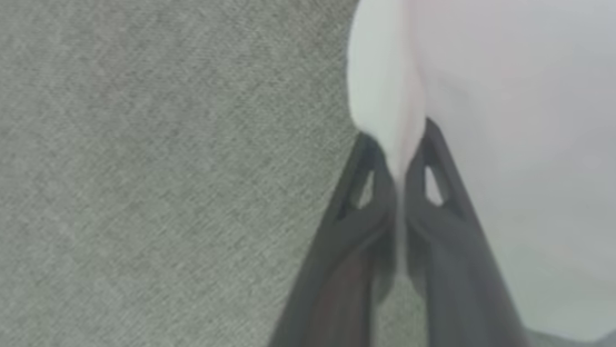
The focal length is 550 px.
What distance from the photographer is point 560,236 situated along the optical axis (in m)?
0.123

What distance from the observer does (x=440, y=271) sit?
0.072 meters

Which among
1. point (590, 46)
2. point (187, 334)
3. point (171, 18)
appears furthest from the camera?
point (187, 334)

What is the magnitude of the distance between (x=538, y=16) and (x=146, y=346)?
15.1 cm

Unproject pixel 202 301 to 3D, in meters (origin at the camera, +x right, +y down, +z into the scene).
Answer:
(-0.029, 0.036, 0.173)

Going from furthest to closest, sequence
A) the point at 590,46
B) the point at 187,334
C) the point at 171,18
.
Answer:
the point at 187,334 → the point at 171,18 → the point at 590,46

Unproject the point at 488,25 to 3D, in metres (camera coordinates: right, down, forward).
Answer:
(0.039, -0.032, 0.113)

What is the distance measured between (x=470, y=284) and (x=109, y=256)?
0.448 feet

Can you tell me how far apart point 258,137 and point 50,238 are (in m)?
0.080

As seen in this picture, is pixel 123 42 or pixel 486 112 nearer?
pixel 486 112

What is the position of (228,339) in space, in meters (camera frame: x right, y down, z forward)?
(-0.022, 0.047, 0.174)

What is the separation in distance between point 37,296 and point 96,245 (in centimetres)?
3.2

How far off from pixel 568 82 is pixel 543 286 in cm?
5.0

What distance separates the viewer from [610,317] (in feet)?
0.417

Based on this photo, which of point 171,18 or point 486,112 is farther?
point 171,18

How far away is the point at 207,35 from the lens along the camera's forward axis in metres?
0.146

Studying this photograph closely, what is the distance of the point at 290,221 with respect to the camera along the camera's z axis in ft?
0.502

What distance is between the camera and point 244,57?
0.144 metres

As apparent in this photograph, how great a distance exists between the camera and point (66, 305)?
194 millimetres

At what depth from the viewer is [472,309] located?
67mm

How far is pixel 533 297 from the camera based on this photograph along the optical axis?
5.12 inches

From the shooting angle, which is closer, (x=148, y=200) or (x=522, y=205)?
(x=522, y=205)
